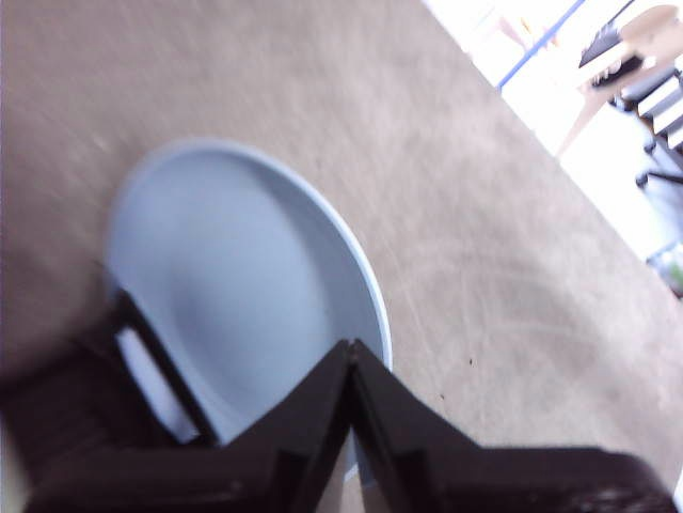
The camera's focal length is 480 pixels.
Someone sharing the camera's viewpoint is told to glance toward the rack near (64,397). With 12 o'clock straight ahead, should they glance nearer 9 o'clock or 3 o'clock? 9 o'clock.
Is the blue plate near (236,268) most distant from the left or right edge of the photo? Right.
